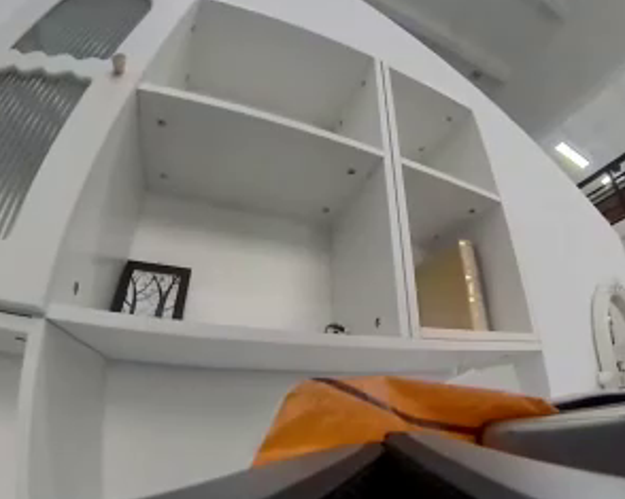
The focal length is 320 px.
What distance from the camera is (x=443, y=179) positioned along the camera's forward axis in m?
0.533

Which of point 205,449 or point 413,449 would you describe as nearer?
point 413,449

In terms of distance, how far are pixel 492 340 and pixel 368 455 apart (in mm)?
403

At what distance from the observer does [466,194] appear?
0.561 m

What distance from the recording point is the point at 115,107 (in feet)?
1.177

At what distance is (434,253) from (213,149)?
501 millimetres

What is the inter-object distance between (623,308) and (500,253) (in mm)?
1270

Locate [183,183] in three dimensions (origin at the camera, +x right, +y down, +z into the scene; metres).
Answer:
(-0.226, -0.117, 0.556)

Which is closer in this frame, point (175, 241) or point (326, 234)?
point (175, 241)

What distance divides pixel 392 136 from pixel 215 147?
285mm

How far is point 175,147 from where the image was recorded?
19.05 inches

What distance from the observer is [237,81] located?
681 millimetres

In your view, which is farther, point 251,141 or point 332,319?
point 332,319

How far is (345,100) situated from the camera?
0.719 metres

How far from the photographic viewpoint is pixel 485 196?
0.561 metres

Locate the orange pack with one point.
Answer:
[377, 408]

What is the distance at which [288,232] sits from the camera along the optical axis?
641mm

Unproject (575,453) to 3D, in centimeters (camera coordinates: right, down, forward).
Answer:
(10.0, 7.9, 8.4)
